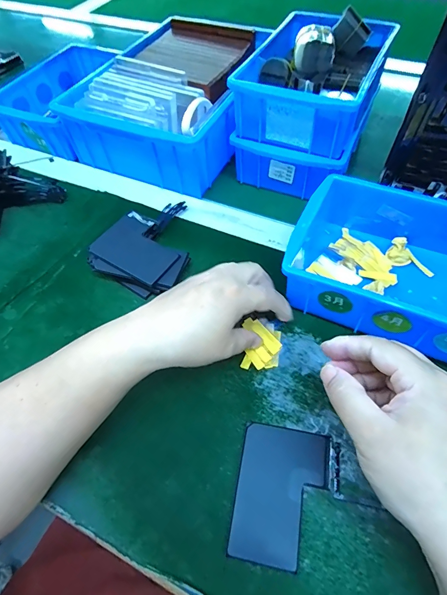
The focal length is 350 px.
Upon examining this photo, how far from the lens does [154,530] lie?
0.800 feet

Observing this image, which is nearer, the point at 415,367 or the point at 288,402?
the point at 415,367

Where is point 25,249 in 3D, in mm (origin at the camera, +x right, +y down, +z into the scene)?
(-221, -54, 396)

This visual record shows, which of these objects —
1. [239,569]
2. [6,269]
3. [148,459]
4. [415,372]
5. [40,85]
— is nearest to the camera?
[415,372]

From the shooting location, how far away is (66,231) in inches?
16.00

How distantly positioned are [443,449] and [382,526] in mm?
110

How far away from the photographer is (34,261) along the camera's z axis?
0.385 m

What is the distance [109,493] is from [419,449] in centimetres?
20.9

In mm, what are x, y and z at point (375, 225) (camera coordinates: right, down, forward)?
(162, -77, 376)

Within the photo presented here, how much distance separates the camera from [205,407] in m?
0.288

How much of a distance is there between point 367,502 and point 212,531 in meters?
0.110

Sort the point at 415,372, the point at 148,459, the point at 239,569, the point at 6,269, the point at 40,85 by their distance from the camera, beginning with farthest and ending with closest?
the point at 40,85
the point at 6,269
the point at 148,459
the point at 239,569
the point at 415,372

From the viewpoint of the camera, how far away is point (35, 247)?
1.302ft

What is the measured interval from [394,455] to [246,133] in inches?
13.71

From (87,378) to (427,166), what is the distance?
349 millimetres

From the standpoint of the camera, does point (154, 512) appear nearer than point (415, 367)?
No

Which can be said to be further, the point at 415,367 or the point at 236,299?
the point at 236,299

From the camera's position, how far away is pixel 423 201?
334 mm

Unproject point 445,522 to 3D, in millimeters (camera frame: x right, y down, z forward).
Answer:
(100, 102, 160)

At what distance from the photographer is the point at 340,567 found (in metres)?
0.229

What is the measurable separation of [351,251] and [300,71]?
21.0cm

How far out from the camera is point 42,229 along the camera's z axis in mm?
412

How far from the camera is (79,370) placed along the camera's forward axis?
229 mm
